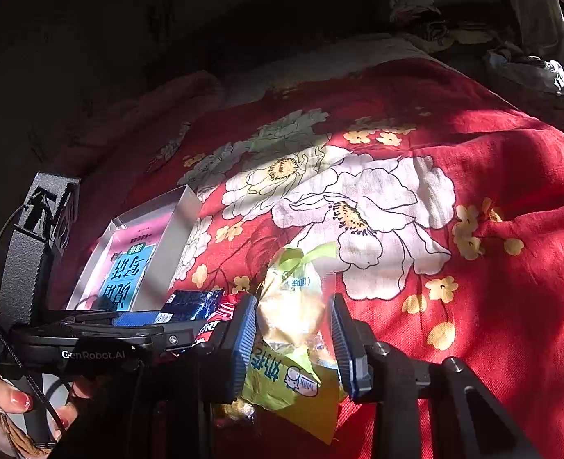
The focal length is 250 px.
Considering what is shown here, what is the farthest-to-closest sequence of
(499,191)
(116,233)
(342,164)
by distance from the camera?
(116,233)
(342,164)
(499,191)

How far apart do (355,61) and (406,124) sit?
59.2 centimetres

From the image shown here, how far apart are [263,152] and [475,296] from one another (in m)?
0.31

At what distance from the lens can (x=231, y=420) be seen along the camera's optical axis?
0.391 feet

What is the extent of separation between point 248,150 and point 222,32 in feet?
6.54

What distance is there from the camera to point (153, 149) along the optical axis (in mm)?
639

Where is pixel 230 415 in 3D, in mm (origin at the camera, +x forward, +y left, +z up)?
(121, 33, -113)

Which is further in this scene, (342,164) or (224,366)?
(342,164)

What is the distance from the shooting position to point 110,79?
191.1 cm

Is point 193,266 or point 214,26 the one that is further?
point 214,26

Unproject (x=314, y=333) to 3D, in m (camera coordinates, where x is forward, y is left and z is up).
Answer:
(0.115, -0.016, -0.051)

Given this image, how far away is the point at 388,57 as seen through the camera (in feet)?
1.90

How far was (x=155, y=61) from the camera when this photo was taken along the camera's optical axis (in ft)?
5.93

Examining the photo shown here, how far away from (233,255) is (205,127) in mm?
516

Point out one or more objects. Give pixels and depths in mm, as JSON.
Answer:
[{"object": "yellow-green milk candy bag", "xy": [293, 313], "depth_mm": 117}]

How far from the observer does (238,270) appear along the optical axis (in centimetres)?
20.7

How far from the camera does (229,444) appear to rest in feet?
0.35

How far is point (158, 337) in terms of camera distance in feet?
0.40
